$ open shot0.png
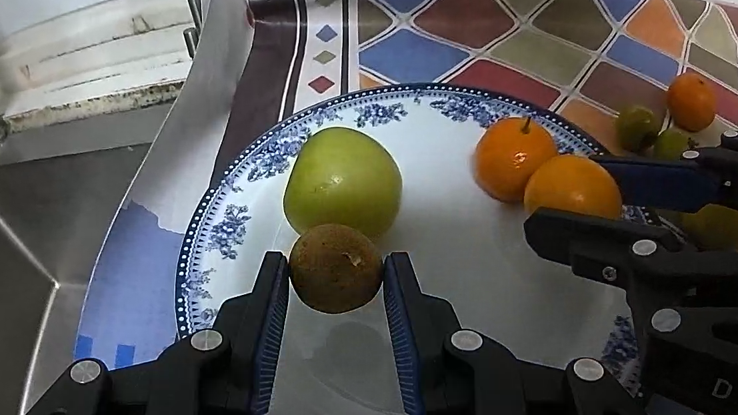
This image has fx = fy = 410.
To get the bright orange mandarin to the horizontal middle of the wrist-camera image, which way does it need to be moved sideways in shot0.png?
Left
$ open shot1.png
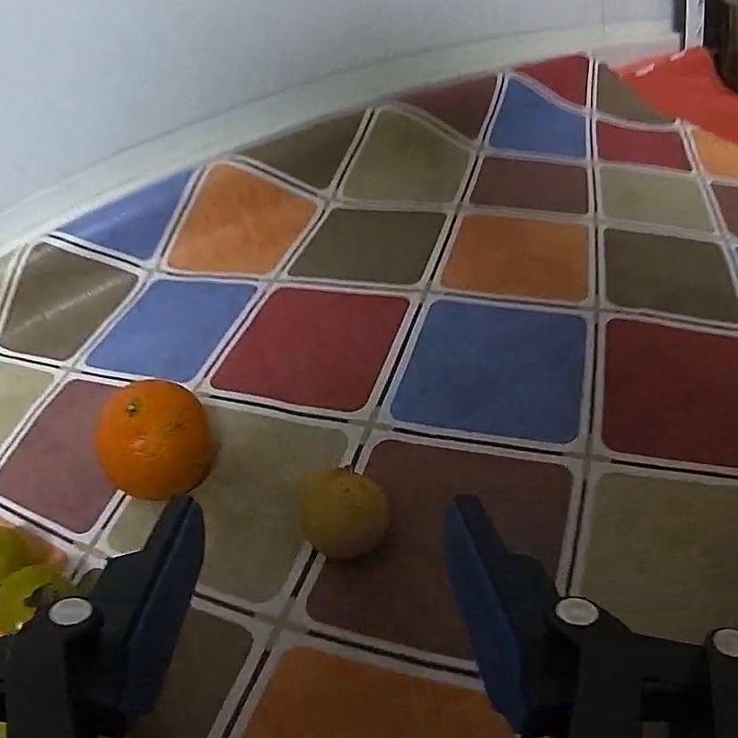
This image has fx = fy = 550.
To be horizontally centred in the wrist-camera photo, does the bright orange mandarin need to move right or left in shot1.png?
Right
